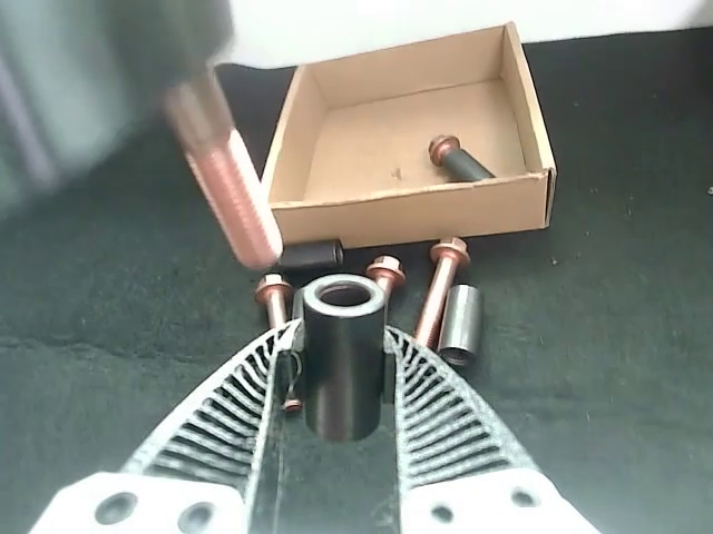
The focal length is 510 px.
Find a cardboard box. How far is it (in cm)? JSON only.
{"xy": [350, 175], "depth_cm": 35.5}
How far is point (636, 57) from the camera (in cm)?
36.0
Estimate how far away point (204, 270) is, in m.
0.336
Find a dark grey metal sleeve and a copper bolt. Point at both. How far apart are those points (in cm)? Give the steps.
Dark grey metal sleeve: pixel (354, 314), depth ≈ 11.3 cm
Copper bolt: pixel (384, 269), depth ≈ 27.4 cm
Offset across the image ≈ 1.9 cm
Depth offset = 27.4 - 11.3 = 16.1 cm
Distance = √(offset across the image² + depth offset²) = √(1.9² + 16.1²) = 16.2 cm
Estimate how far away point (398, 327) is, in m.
0.265
